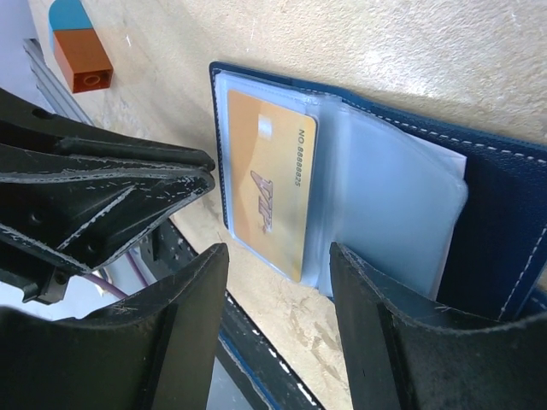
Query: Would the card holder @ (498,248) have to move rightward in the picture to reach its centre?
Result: no
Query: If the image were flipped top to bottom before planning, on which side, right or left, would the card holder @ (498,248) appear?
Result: right
